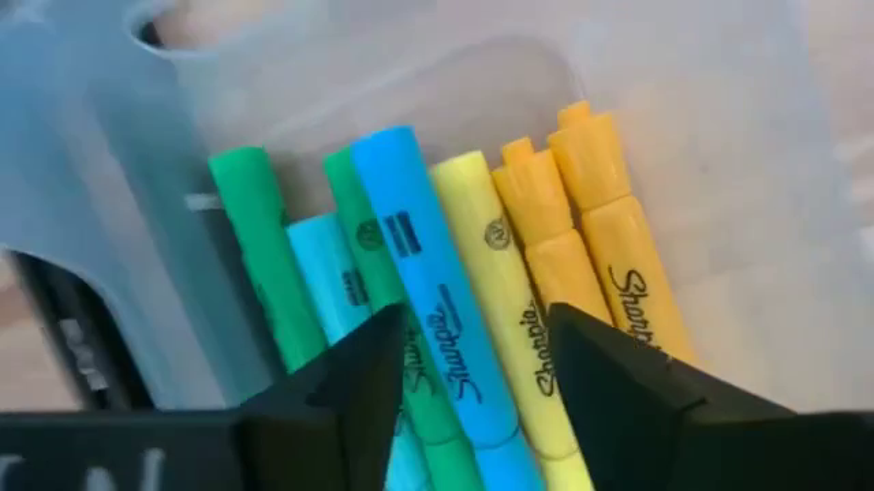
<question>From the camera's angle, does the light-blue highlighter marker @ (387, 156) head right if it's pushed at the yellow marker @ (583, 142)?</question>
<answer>yes</answer>
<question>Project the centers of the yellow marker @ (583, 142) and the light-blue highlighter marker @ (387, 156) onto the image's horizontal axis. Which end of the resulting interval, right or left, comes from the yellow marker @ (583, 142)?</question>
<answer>right</answer>
